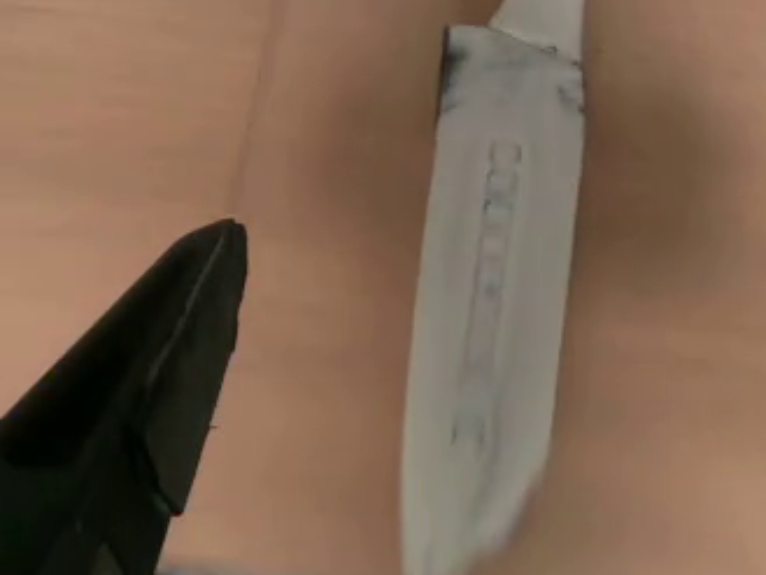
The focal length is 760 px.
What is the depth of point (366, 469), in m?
0.21
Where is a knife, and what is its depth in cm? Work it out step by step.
Position in the image: (494, 278)
Endpoints: (426, 210), (574, 227)
Span in pixels = sqrt((574 - 426)^2 + (227 - 210)^2) = 149 px
Physical span ≈ 4.2 cm
Distance = focal length * physical span / span in pixels = 760 * 4.2 / 149 = 21.4 cm
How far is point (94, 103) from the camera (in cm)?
23.4
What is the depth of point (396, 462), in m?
0.21
